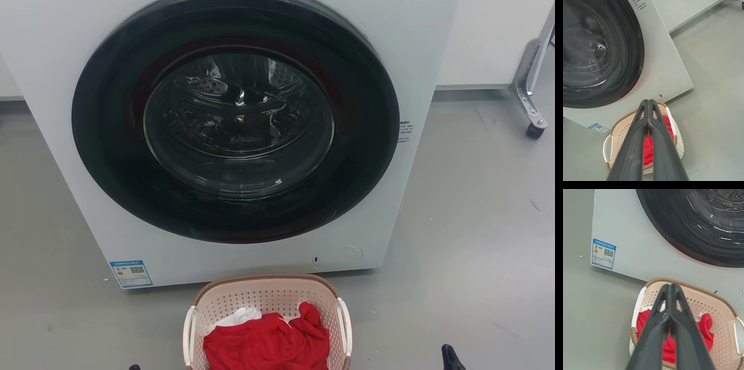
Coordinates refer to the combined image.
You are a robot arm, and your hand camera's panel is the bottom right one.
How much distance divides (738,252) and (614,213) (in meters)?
0.338

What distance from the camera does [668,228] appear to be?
16.58 inches

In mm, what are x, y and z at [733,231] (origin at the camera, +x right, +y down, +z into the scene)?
(206, -124, 430)

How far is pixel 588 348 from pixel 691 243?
38.3 cm

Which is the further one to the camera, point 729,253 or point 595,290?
point 595,290

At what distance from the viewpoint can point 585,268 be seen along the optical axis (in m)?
0.620

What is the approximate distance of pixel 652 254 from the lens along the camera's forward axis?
522 millimetres

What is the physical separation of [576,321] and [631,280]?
23.7 centimetres

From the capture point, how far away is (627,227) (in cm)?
47.0

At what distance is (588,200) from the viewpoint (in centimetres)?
88.2

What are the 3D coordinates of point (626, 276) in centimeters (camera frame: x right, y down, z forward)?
(-9.9, -1.0, 65.5)

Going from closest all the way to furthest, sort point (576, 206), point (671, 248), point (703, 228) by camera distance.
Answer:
point (703, 228) < point (671, 248) < point (576, 206)

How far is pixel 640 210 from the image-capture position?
0.431 meters

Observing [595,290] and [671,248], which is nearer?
[671,248]

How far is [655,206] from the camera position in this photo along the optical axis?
39.4cm

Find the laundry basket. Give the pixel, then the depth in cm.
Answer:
(722, 326), 52.4 cm

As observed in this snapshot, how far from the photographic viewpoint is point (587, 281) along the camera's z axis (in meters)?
0.590

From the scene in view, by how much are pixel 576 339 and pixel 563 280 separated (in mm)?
199
